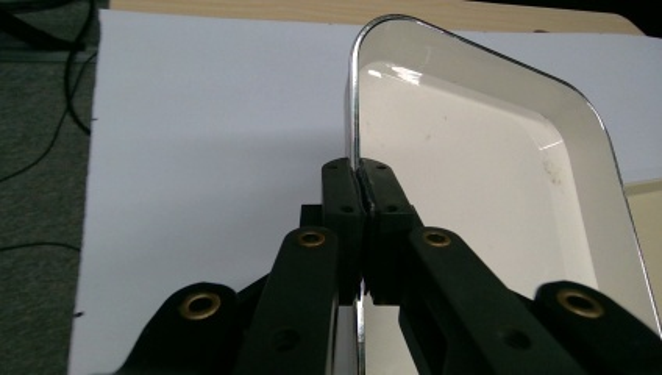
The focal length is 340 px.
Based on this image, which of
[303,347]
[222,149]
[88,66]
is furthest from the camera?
[88,66]

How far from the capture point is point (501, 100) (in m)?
0.191

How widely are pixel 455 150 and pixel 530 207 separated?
0.053 meters

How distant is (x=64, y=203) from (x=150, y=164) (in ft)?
2.559

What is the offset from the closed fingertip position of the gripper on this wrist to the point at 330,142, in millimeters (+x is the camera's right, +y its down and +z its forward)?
(-10, -39, 135)

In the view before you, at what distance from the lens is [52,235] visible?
75.3 centimetres

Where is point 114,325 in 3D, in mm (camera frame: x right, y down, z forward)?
(-106, 68, 165)

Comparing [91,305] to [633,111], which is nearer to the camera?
[91,305]

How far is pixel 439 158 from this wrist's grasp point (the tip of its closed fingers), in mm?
77

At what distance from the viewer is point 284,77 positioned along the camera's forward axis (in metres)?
0.270

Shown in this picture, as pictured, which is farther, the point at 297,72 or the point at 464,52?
the point at 297,72

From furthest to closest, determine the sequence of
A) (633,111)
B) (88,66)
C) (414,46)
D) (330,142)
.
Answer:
1. (88,66)
2. (633,111)
3. (330,142)
4. (414,46)

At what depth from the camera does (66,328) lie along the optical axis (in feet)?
2.218

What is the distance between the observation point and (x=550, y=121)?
0.661 feet

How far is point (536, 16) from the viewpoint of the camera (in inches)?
19.57

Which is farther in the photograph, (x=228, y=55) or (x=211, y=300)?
(x=228, y=55)

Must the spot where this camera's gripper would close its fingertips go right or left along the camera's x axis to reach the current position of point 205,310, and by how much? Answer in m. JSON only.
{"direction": "left", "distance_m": 0.033}

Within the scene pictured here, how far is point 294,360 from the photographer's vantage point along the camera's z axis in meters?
0.047

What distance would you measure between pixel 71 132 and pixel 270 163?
0.932m

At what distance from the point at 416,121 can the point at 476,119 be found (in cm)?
3.9

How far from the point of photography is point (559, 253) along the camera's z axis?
18.2cm

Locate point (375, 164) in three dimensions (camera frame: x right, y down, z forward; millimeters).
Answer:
(15, -7, 109)

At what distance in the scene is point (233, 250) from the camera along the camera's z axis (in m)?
0.192

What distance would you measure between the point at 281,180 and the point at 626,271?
19.4 centimetres

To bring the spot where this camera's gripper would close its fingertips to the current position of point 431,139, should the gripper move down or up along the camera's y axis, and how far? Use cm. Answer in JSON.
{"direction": "up", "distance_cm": 3.1}

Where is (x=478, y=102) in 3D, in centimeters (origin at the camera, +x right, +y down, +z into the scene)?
(8.4, -4.7, 18.9)

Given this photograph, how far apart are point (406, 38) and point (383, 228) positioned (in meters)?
0.116
